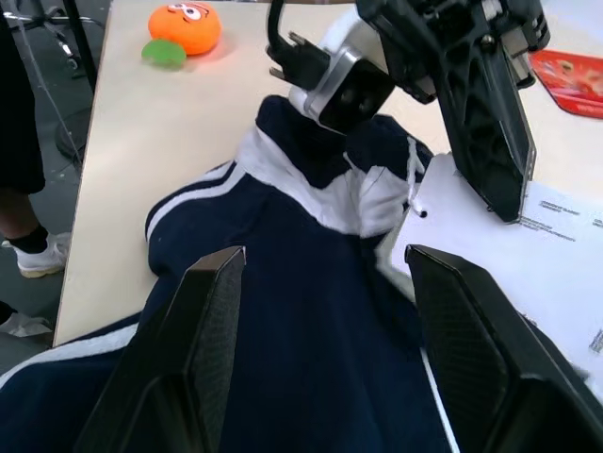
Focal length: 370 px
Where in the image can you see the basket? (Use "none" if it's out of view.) none
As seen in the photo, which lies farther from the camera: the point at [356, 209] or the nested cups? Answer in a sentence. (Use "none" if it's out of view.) none
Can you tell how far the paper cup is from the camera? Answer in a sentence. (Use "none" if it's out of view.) none
